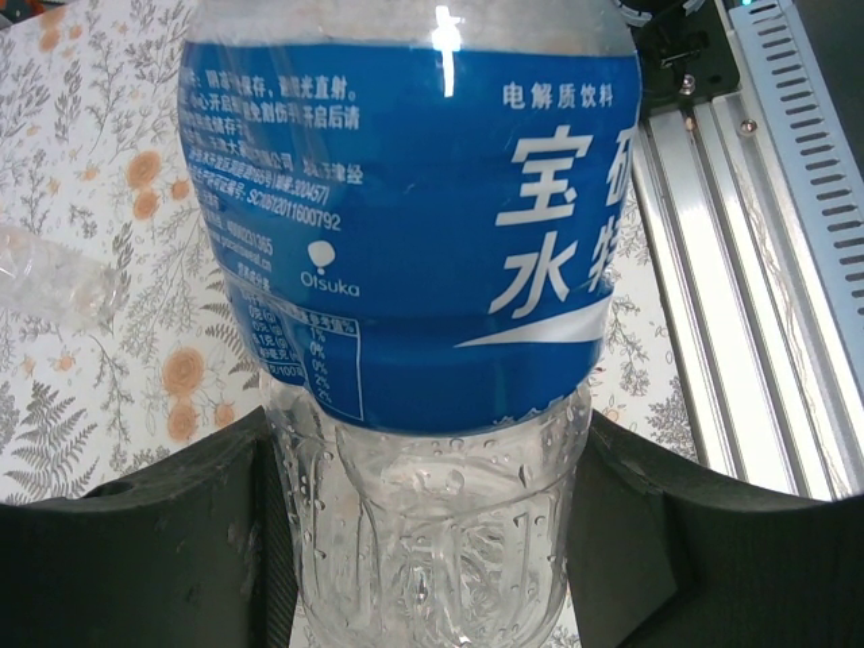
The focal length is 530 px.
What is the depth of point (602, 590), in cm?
9.3
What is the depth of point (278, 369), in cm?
7.7
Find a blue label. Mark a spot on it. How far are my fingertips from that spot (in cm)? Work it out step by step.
Where the fingertips would meet: pixel (431, 392), depth ≈ 14.9 cm
Blue label: pixel (412, 205), depth ≈ 5.4 cm
Ahead = object depth − fingertip depth = 5.4 − 14.9 = -9.5 cm
Right of the fingertips ≈ -0.3 cm
Down from the fingertips ≈ -3.1 cm
Distance = √(ahead² + right² + down²) = √((-9.5)² + (-0.3)² + (-3.1)²) = 10.0 cm
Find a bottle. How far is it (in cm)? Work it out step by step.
Pixel: (49, 282)
Edges: (44, 319), (67, 247)
Span in the image = √((67 − 44)² + (319 − 247)²) = 76 px
True span ≈ 7.3 cm
Distance from the camera = focal length × true span ÷ span in the image = 530 × 7.3 ÷ 76 = 50.9 cm
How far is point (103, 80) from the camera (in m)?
0.56
